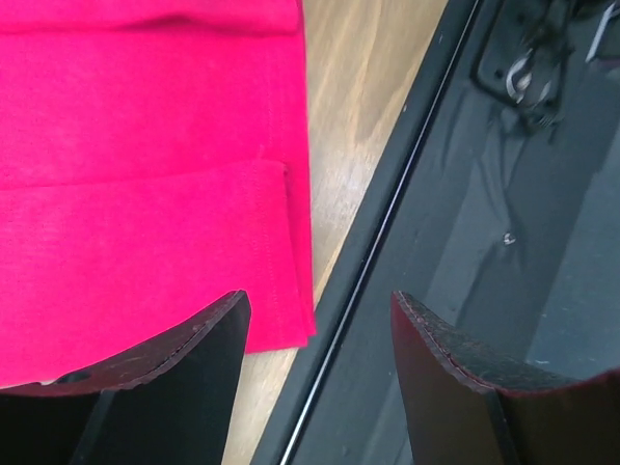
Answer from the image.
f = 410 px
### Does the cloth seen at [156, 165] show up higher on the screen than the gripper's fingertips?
Yes

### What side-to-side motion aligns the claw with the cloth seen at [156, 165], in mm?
Left 91 mm

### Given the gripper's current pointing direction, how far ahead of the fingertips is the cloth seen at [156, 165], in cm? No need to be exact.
9 cm

